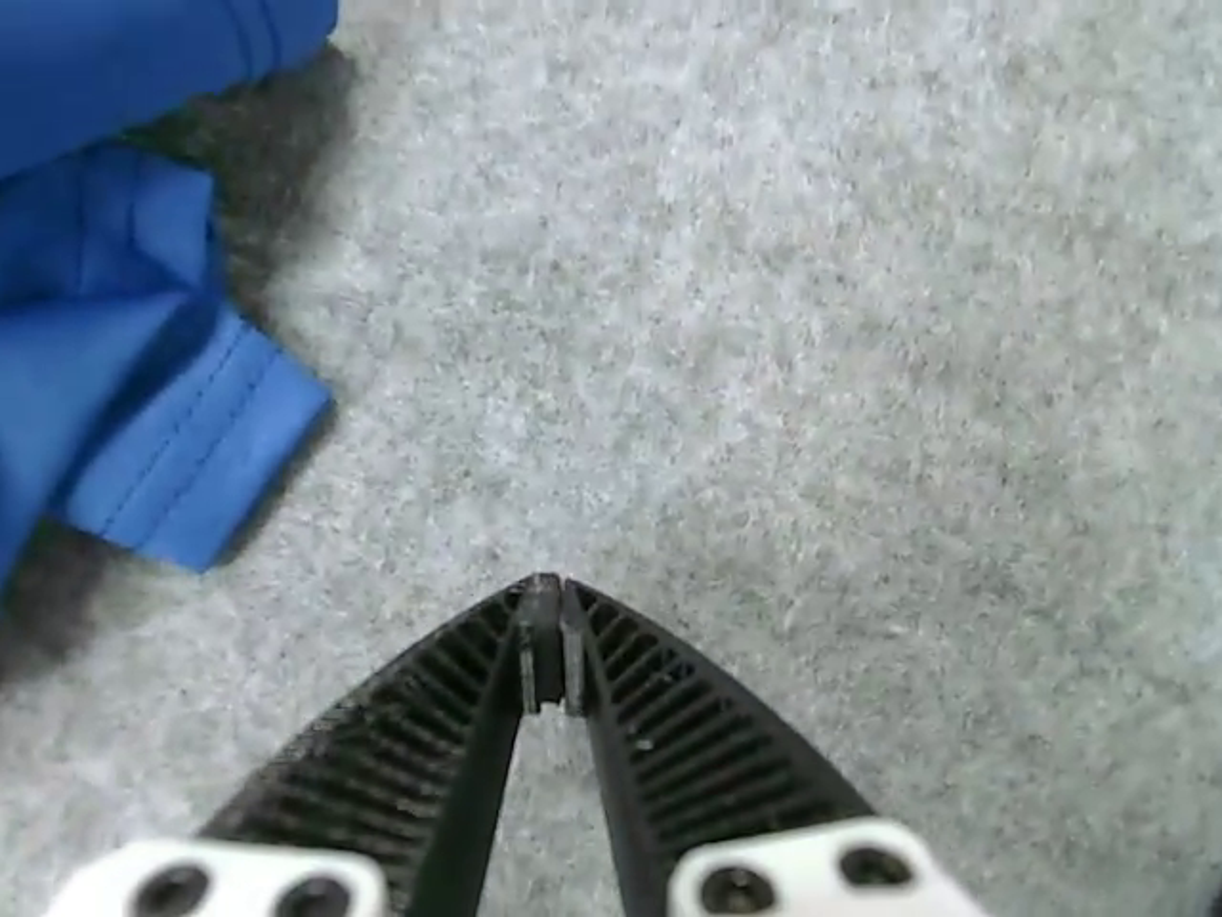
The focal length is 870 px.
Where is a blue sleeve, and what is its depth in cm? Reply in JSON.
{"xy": [155, 415], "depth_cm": 13.6}
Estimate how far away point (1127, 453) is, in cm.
16.3
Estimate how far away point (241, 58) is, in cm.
12.6
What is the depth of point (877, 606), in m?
0.156
